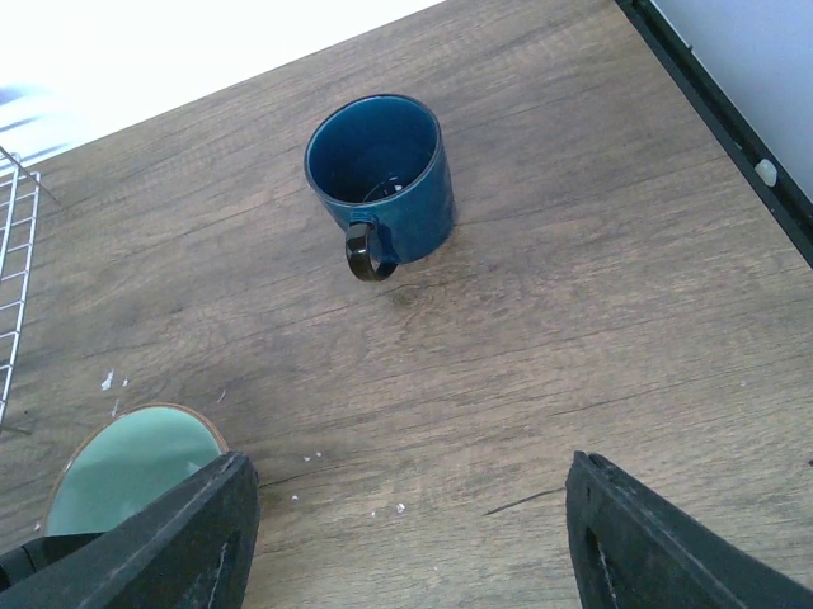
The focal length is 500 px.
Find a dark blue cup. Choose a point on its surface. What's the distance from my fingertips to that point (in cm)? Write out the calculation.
Where the fingertips would meet: pixel (412, 483), depth ≈ 9.5 cm
Dark blue cup: pixel (376, 168), depth ≈ 37.2 cm
Forward = object depth - fingertip depth = 37.2 - 9.5 = 27.7 cm
Right of the fingertips ≈ -2.2 cm
Down from the fingertips ≈ -13.7 cm
Straight-line distance = sqrt(forward^2 + right^2 + down^2) = sqrt(27.7^2 + (-2.2)^2 + (-13.7)^2) = 31.0 cm
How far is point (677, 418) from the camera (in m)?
0.285
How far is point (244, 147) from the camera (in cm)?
46.4
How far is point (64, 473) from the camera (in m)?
0.290
